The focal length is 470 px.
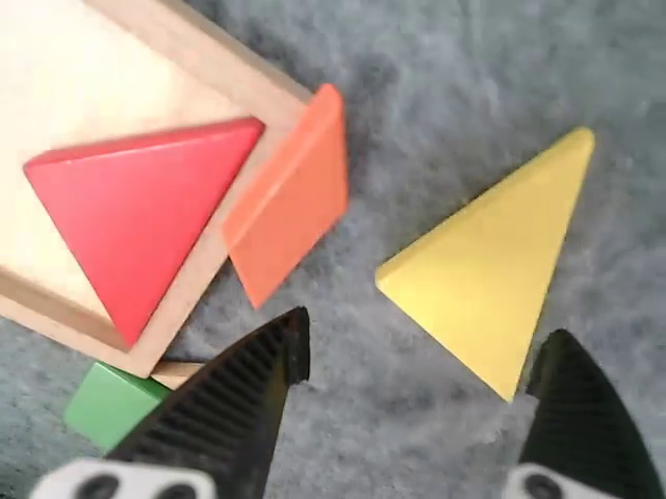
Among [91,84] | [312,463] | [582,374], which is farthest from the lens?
[312,463]

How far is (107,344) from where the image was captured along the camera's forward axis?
0.533ft

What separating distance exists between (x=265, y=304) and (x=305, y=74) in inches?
3.01

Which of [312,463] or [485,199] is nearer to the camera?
[485,199]

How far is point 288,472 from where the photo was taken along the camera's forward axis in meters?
0.21

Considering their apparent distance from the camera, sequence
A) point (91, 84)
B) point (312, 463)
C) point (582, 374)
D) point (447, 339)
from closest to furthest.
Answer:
point (582, 374) < point (91, 84) < point (447, 339) < point (312, 463)

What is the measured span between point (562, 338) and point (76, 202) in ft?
0.42

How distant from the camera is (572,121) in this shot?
4.54 inches

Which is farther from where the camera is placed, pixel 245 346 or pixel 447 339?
pixel 447 339

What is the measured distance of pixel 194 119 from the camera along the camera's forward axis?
122 mm

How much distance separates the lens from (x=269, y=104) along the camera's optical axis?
0.365 ft

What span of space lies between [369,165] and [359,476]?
0.14 m

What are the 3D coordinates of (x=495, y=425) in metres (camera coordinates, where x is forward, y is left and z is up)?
(0.176, -0.062, -0.068)

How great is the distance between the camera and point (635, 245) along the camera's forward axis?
13.1cm

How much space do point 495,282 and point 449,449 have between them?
0.09 metres

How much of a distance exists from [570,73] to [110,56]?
4.32 inches

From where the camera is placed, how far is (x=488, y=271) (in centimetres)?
13.5

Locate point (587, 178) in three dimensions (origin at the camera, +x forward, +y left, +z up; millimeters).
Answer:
(122, -67, 17)

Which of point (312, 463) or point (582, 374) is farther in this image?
point (312, 463)

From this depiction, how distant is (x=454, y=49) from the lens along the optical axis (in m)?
0.11

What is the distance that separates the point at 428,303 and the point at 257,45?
8.6cm

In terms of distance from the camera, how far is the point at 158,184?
0.409 ft

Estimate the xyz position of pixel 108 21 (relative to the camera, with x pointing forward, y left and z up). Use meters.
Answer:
(0.112, 0.052, 0.052)
